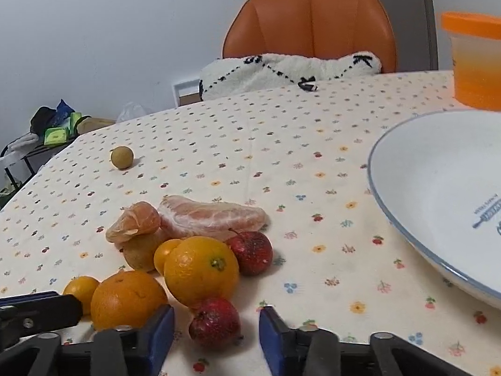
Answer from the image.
Input: check: width of the orange fruit at (201, 269) < 7 cm? Answer in JSON.
Output: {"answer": true}
Input: Would a 1.2 cm slot accommodate the red fruit at (214, 326) widthwise? Answer in JSON.
Output: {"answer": false}
